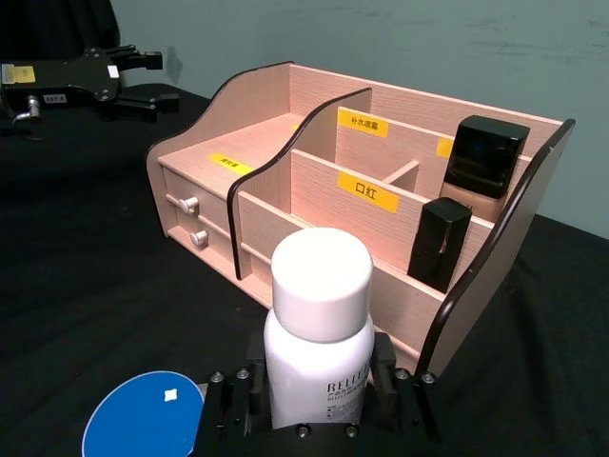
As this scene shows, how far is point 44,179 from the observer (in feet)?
1.55

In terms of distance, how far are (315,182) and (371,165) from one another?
0.06 meters

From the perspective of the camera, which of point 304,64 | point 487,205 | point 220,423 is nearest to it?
point 220,423

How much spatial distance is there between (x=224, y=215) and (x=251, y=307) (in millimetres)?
76

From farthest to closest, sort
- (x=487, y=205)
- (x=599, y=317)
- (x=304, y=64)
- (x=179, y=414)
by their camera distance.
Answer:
(x=304, y=64)
(x=599, y=317)
(x=487, y=205)
(x=179, y=414)

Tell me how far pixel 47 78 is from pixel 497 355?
0.45 m

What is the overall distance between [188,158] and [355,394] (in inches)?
10.18

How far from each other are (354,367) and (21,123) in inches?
14.38

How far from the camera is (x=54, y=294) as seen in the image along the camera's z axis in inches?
12.21

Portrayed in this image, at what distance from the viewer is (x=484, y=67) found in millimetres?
397

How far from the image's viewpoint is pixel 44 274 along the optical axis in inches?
12.98

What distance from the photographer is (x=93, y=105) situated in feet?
1.17

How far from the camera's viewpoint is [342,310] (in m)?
0.12

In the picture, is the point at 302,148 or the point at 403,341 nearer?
the point at 403,341

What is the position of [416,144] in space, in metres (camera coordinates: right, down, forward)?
(0.087, -0.065, 0.286)

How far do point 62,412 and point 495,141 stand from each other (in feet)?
1.02

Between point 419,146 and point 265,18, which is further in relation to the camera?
point 265,18

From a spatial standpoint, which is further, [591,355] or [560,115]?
[560,115]

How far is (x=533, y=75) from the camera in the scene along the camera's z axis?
0.37 meters

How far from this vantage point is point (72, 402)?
23.5cm

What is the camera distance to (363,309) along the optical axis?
4.89 inches

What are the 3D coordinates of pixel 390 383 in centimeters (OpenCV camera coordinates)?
(3.3, 5.7, 13.8)

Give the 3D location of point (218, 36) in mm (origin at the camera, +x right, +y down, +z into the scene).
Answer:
(-148, -342, 662)
